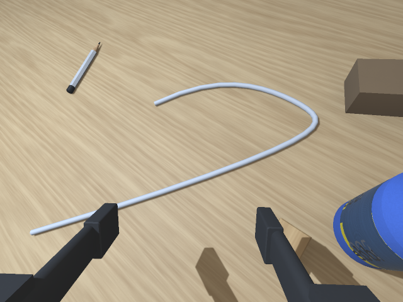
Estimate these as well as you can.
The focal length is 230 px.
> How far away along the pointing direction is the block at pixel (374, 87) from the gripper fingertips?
About 87mm, forward only.
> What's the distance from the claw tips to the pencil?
It's 277mm.
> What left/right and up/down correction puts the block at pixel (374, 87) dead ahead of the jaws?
Move the gripper 153mm right and 77mm up.
